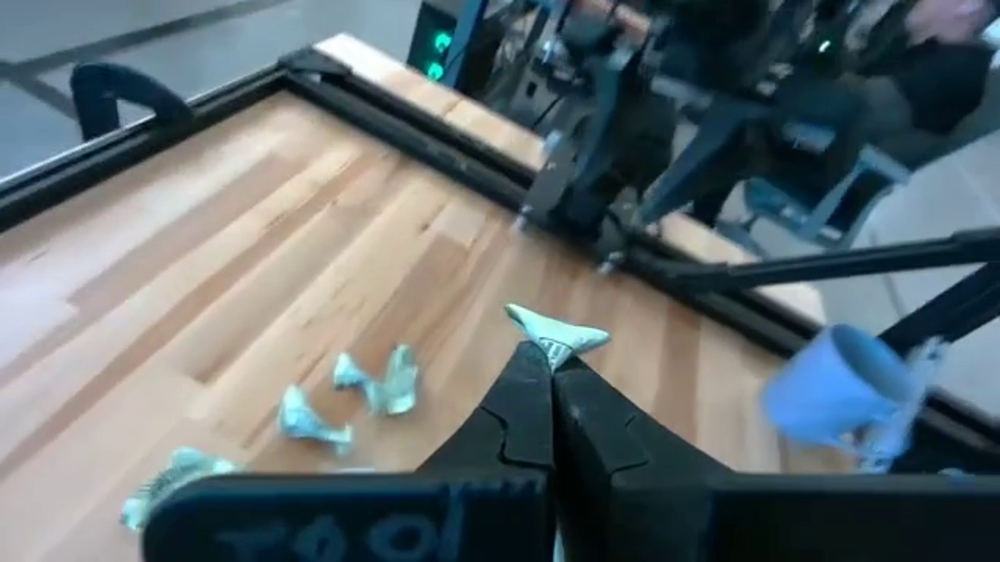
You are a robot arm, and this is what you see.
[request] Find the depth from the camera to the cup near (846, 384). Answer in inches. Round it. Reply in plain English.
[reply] Relative to the camera, the cup near (846, 384) sits at a depth of 17 in.
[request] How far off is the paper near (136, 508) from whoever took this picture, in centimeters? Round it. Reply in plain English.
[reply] The camera sees the paper near (136, 508) at a depth of 26 cm.
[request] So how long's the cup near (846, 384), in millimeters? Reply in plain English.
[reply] The estimated length of the cup near (846, 384) is 129 mm.
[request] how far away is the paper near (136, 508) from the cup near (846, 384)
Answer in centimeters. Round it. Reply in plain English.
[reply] The distance of the cup near (846, 384) from the paper near (136, 508) is about 53 cm.
